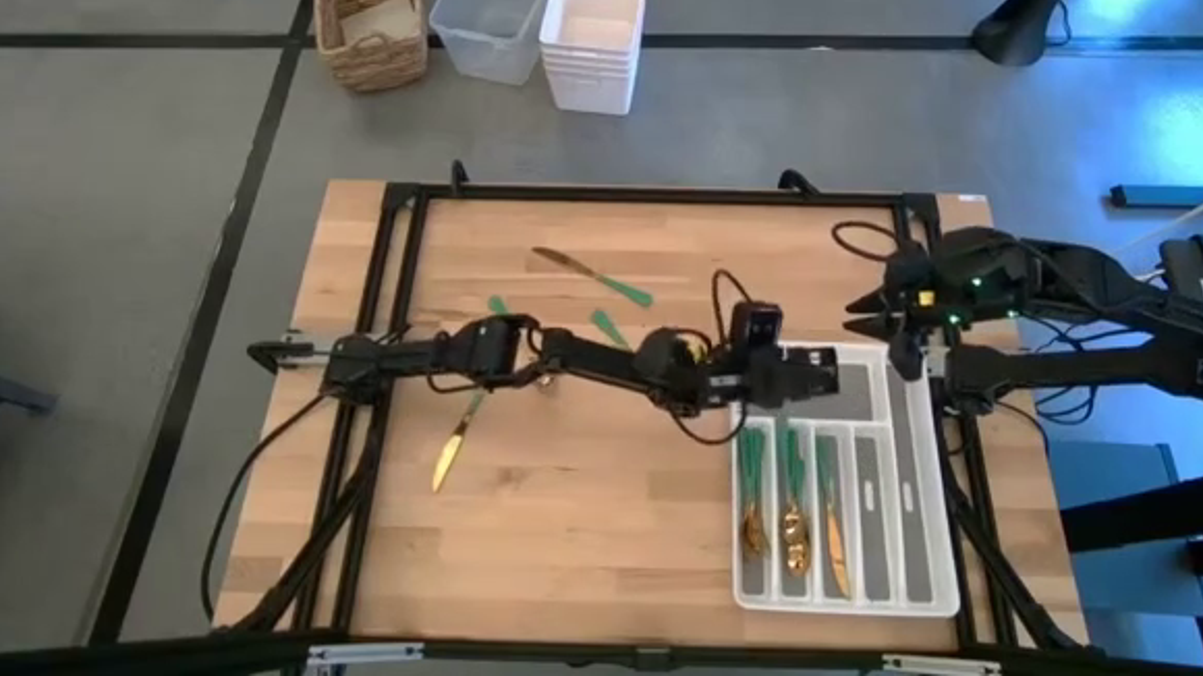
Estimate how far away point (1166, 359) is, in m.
0.78
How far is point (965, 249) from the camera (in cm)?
66.1
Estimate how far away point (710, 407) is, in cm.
66.8
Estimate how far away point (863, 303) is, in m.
0.83
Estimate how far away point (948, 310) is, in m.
0.73
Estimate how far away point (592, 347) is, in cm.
79.8
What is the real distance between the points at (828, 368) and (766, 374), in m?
0.10
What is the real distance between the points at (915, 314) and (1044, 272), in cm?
13.3
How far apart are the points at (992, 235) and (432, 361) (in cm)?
65.7
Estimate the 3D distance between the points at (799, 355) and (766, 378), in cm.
4.6
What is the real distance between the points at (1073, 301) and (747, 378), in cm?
32.9
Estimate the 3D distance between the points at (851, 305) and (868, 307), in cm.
2.0
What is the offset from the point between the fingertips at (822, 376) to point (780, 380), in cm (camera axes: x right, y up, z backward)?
-3.4, -0.8, -3.0
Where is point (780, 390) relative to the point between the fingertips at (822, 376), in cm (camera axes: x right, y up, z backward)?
-3.5, -1.8, -2.6
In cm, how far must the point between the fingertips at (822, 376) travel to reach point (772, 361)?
5.8
